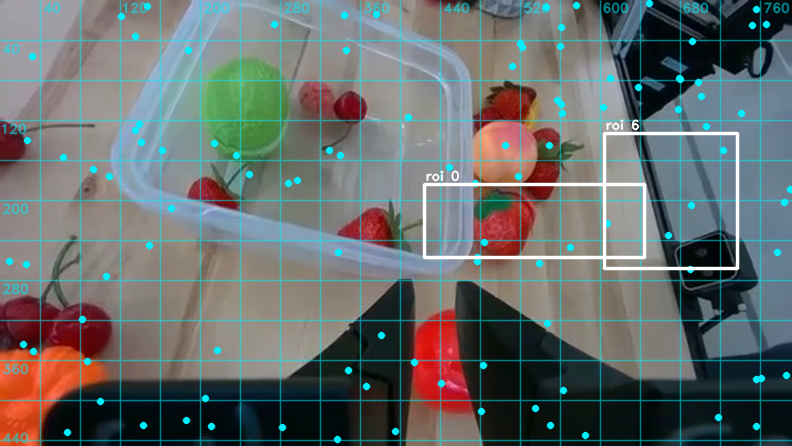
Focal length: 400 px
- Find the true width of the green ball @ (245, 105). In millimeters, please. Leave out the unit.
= 50
